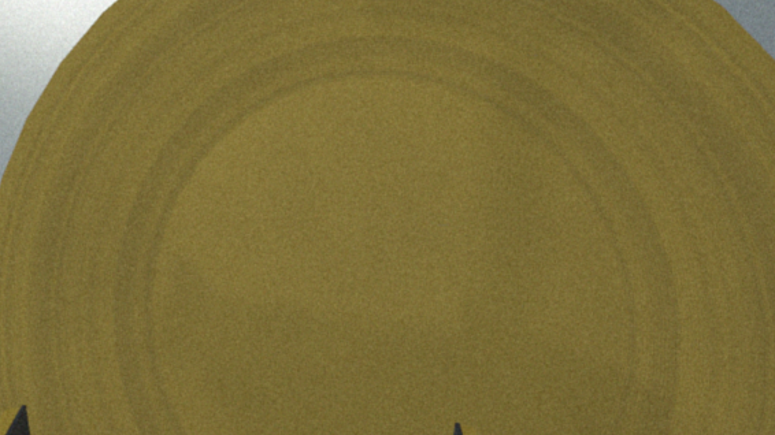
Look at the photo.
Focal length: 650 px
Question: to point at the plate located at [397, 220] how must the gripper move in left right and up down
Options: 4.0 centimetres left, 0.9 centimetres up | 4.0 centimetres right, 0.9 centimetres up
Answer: 4.0 centimetres right, 0.9 centimetres up

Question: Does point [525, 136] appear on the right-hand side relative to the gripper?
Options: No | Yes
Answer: Yes

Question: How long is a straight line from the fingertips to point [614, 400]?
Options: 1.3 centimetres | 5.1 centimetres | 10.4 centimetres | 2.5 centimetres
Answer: 10.4 centimetres

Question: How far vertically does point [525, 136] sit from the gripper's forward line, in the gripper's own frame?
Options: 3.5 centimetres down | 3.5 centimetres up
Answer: 3.5 centimetres up

